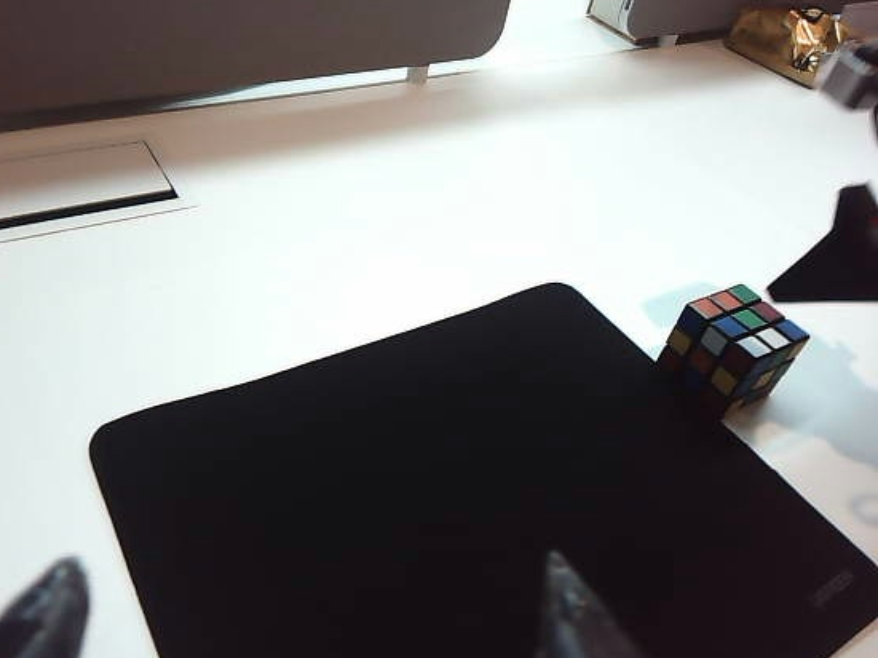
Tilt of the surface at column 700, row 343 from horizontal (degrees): 87 deg
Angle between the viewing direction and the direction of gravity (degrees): 48 deg
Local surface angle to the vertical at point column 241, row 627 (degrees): 89 deg
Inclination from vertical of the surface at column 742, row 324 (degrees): 89 deg
